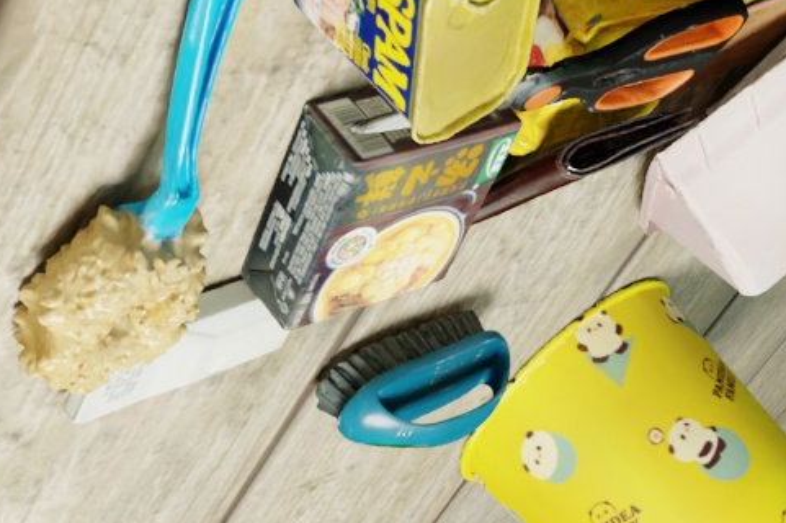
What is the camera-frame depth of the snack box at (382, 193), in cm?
71.7
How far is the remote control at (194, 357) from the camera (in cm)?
70.4
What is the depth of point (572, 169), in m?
0.802
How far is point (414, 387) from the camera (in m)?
0.880
